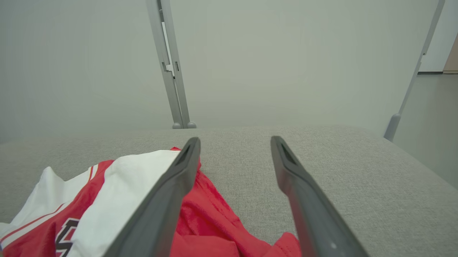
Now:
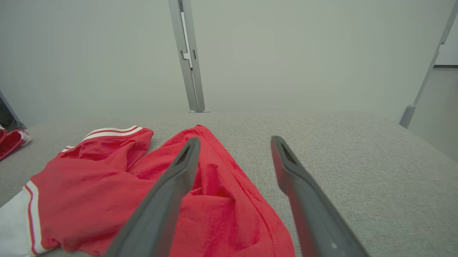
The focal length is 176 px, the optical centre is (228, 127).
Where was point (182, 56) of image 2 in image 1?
[164, 68]
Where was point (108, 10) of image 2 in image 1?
[85, 21]
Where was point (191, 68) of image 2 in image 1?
[173, 78]
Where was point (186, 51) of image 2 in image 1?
[168, 63]
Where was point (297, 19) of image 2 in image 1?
[281, 30]
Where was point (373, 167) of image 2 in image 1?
[362, 194]
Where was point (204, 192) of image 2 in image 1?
hidden
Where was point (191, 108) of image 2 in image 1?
[175, 121]
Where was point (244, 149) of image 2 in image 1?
[223, 175]
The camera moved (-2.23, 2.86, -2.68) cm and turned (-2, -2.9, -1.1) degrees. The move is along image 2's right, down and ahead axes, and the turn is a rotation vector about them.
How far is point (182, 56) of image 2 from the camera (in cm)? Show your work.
Same point in image 1: (164, 68)
Lens distortion: small
Corrected for the turn = (164, 68) rotated by (2, 2.9, 1.1) degrees = (174, 61)
Shift in x = 174 - 182 = -8 px, too small to triangulate
Depth ≈ 71.2 cm
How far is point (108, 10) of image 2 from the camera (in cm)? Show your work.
Same point in image 1: (85, 21)
Lens distortion: too large to triangulate
Depth ≈ 64.3 cm
